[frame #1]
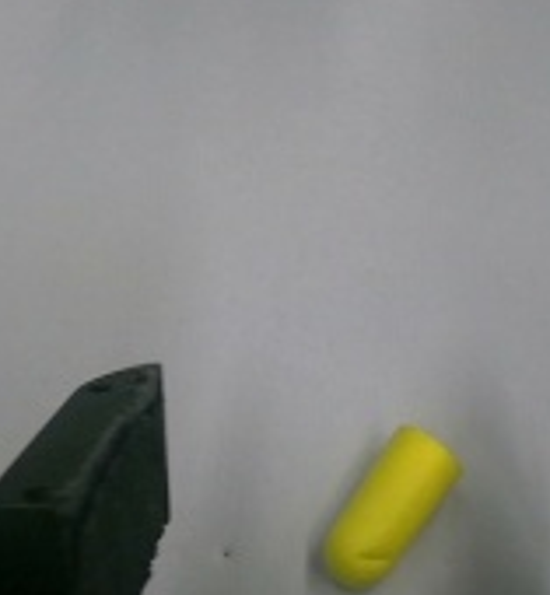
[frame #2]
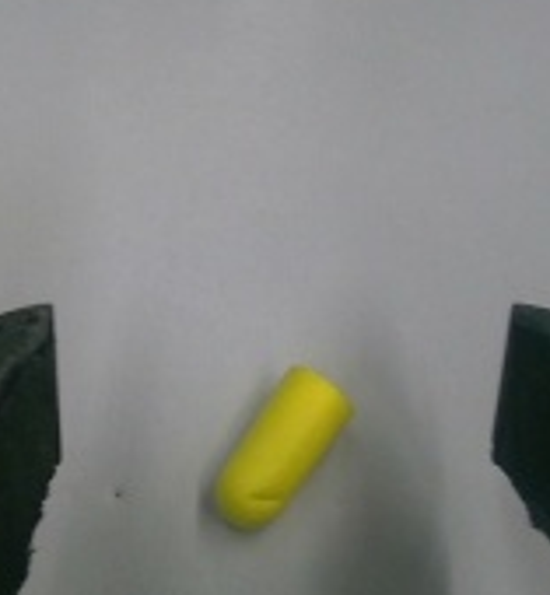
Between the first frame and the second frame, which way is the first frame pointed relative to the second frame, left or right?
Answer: left
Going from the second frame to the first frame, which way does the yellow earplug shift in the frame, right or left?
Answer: right
